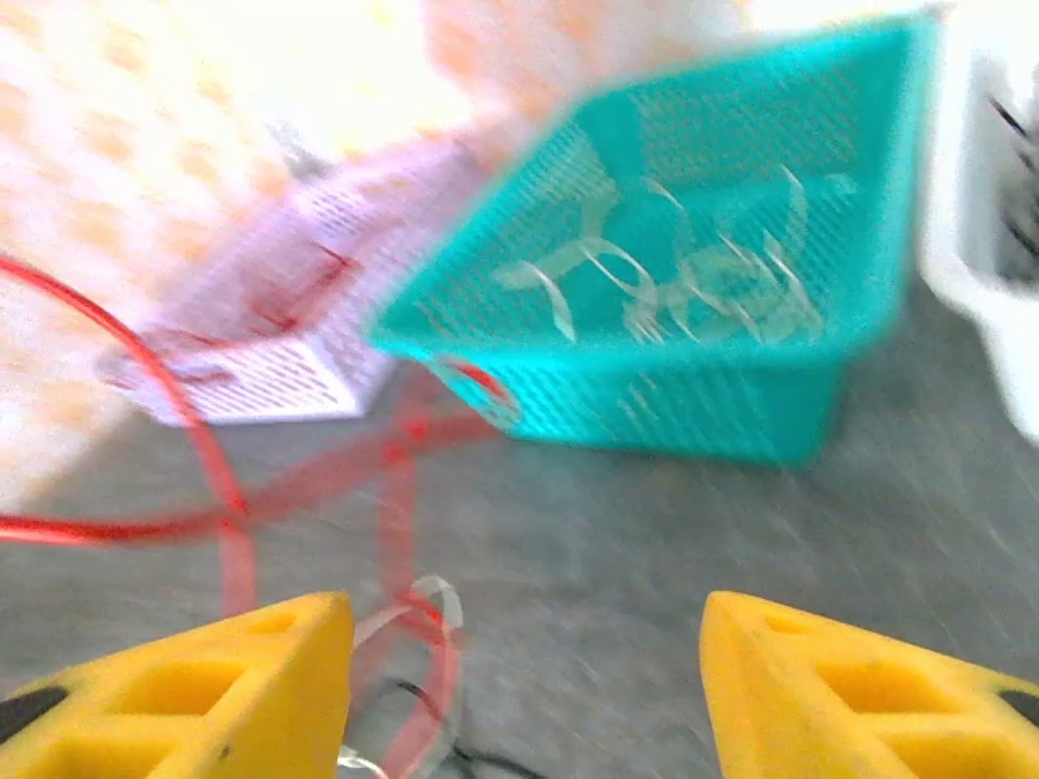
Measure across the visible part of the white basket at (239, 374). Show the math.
True size ≈ 35.0 cm
Edge pixels: (206, 418), (467, 152)
Size in pixels = √((467 − 206)² + (418 − 152)²) = 373 px
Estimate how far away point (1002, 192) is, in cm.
37.7
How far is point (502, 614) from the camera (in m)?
0.308
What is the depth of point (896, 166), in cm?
28.5
